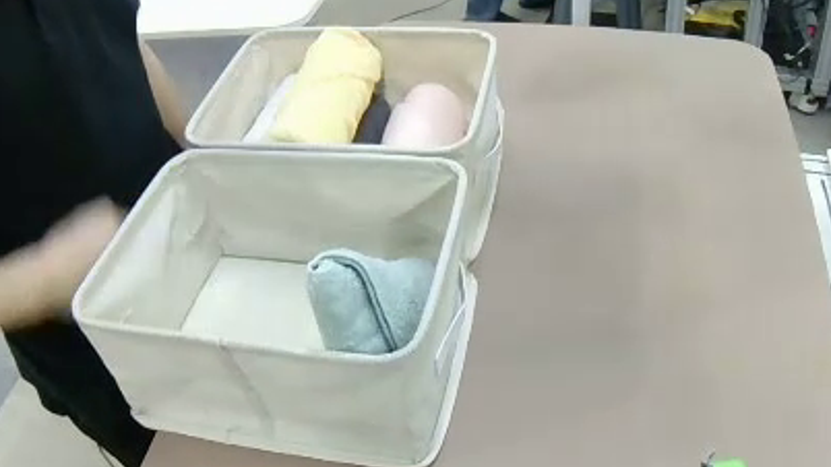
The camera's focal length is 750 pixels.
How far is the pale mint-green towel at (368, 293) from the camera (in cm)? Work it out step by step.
Actual size ≈ 6.4 cm
Endpoints: (362, 351), (373, 259)
Size in the image = √((373 − 362)² + (351 − 259)²) = 93 px
Depth = focal length × actual size ÷ size in the image = 750 × 6.4 ÷ 93 = 51.6 cm
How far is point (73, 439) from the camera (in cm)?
167.3
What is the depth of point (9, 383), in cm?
181.7
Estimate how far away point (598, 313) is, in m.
0.67
